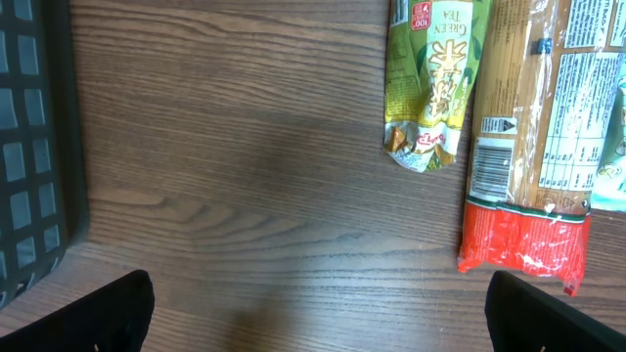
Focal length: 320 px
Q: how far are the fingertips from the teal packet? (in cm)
About 23.4 cm.
